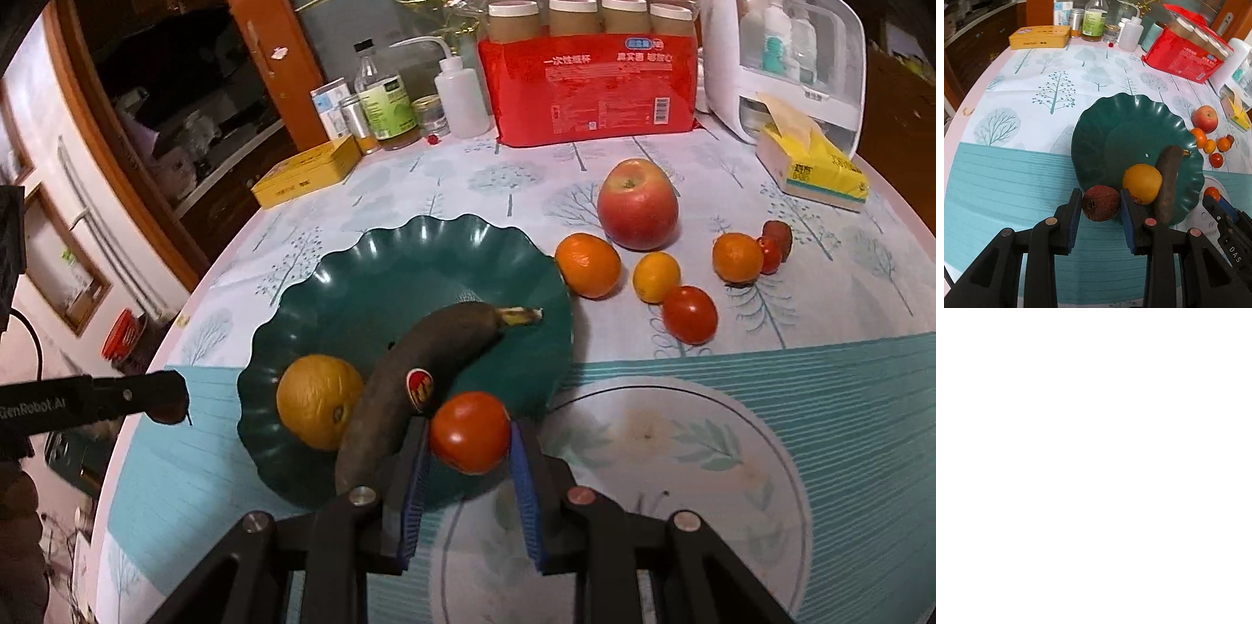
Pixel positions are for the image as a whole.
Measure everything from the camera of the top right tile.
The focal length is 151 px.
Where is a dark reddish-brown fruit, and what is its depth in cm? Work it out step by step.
Location: (1101, 203)
Edges: (1100, 221), (1102, 184)
Apparent size = sqrt((1102 - 1100)^2 + (221 - 184)^2) = 37 px
True size ≈ 3.0 cm
Depth = focal length * true size / apparent size = 151 * 3.0 / 37 = 12.2 cm
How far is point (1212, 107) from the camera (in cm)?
39.1
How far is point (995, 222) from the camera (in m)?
0.16
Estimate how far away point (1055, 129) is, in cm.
24.0
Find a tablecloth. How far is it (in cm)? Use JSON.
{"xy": [1040, 87], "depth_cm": 27.4}
